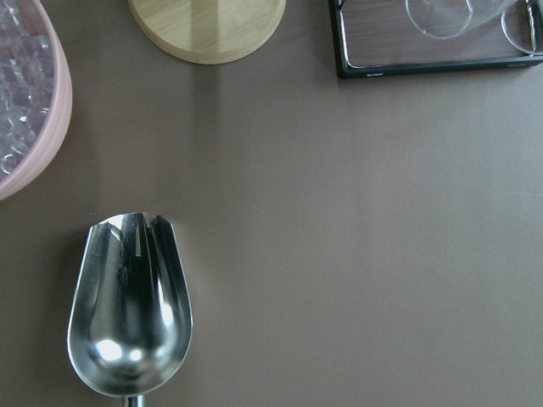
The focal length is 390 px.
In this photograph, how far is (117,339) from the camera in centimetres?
31.9

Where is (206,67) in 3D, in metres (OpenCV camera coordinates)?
(-0.063, -0.128, 0.373)

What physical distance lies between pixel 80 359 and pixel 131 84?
0.793 feet

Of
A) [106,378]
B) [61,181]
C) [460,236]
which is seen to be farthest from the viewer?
[460,236]

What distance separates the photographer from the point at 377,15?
0.386 meters

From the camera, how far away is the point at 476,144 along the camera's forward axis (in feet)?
1.278

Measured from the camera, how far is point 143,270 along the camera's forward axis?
33.4 cm

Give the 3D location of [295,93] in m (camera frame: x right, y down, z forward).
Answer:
(0.022, -0.105, 0.378)

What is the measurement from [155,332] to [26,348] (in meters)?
0.118

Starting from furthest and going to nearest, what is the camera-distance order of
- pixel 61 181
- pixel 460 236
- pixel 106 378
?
pixel 460 236 > pixel 61 181 > pixel 106 378

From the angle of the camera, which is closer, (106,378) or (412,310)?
(106,378)

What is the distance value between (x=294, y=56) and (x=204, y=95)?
0.095m

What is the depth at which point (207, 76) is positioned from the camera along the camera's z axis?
372 mm

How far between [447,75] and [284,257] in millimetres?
244

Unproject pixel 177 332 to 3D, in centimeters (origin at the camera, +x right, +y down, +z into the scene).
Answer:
(-7.9, 10.8, 32.6)

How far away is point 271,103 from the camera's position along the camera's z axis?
0.376 meters

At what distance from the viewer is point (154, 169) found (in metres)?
0.361

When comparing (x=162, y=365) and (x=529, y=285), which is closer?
(x=162, y=365)

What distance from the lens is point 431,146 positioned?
1.264 feet

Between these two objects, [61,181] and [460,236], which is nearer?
[61,181]

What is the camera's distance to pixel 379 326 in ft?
1.202

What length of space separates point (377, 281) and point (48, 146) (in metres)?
0.297

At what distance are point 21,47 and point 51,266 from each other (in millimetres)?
184
